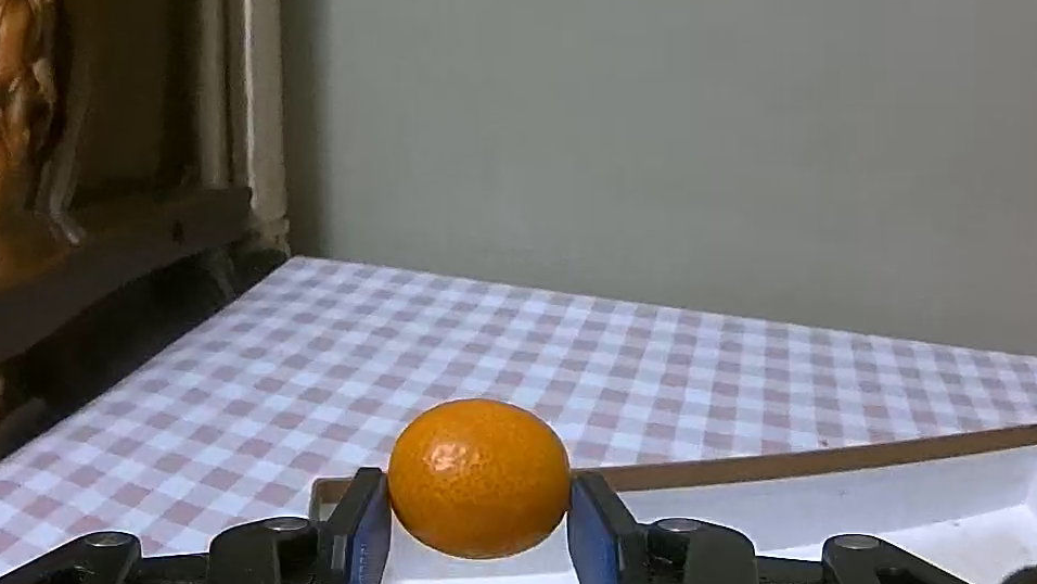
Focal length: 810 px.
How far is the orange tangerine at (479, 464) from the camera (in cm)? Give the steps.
True size ≈ 3.0 cm
Edge pixels: (479, 398), (479, 559)
Size in pixels = 559 − 398 = 161 px
Depth = focal length × true size ÷ size in pixels = 810 × 3.0 ÷ 161 = 15.1 cm
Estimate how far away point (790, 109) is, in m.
0.525
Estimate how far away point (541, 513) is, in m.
0.140
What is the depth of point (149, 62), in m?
0.544
